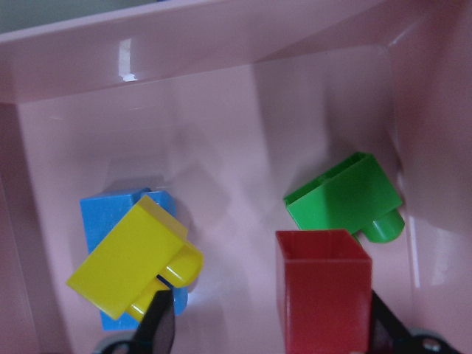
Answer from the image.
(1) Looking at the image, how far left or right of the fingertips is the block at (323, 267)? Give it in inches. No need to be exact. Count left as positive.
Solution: -1
